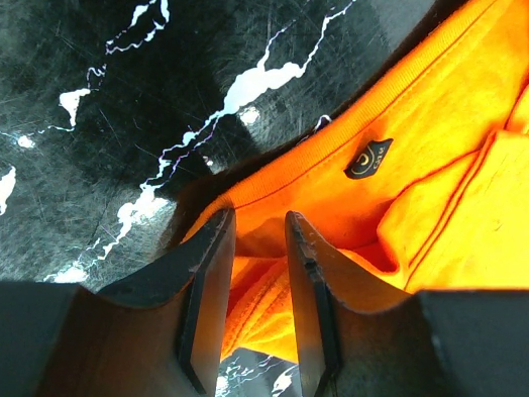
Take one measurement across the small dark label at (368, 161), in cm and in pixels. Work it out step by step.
Actual size ≈ 2.0 cm
Opposite edges: (354, 178), (388, 139)
Apparent size = √((388 − 354)² + (178 − 139)²) = 52 px
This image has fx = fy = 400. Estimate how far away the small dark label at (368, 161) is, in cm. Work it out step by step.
Depth = focal length × actual size / apparent size = 400 × 2.0 / 52 = 15.4 cm
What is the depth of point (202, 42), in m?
0.108
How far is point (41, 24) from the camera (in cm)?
9.1
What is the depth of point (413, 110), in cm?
15.1
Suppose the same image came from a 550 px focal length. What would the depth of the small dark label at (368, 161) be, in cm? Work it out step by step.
Depth = focal length × actual size / apparent size = 550 × 2.0 / 52 = 21.2 cm
